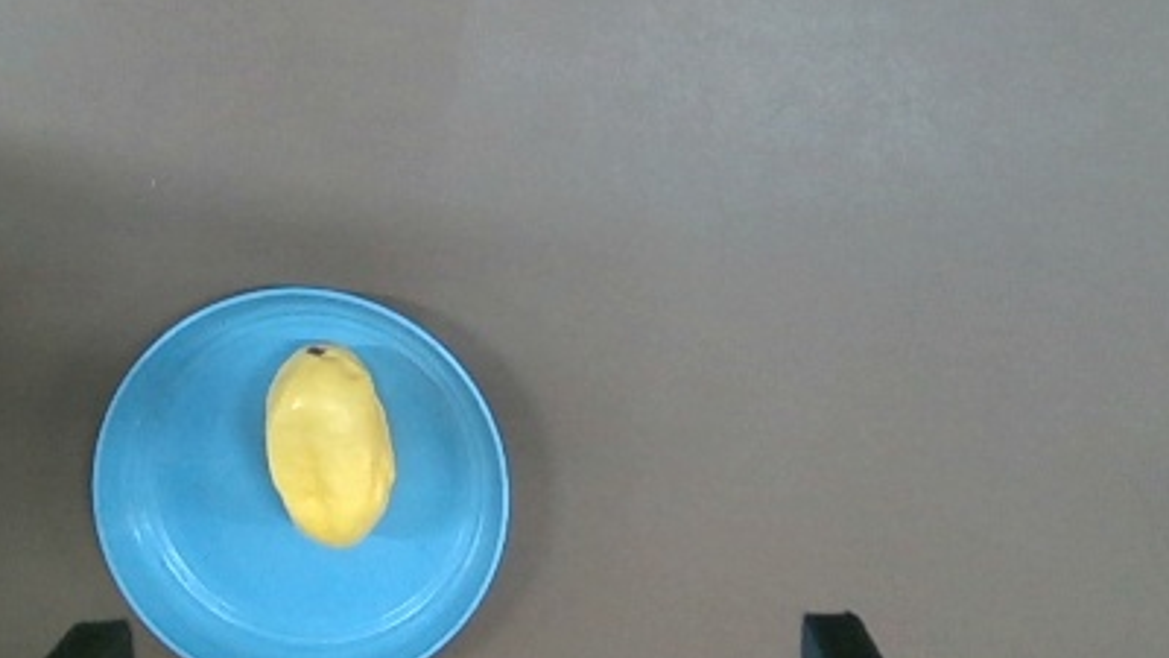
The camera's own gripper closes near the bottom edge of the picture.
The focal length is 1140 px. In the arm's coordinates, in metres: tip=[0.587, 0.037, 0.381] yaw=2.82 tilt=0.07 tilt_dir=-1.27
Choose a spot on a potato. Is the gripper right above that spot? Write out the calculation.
Potato: pixel (328, 445)
Spot straight below the gripper: (545, 302)
Gap right in the picture ~ -0.092 m
Gap up in the picture ~ -0.053 m
Picture right, in the arm's axes = (cos(yaw), sin(yaw)) = (cos(2.82), sin(2.82)) = (-0.949, 0.316)
Picture up, in the arm's axes = (-sin(yaw), cos(yaw)) = (-0.316, -0.949)
Move = gap right * picture right + gap up * picture up = -0.092 * (-0.949, 0.316) + (-0.053) * (-0.316, -0.949) = (0.104, 0.021) m
Goal = tip + move = (0.587, 0.037) + (0.104, 0.021) = (0.691, 0.058) m
Length of the move = sqrt(0.104**2 + 0.021**2) = 0.106 m
Lined up (within 0.02 m)? 0.106 >= 0.02, so no
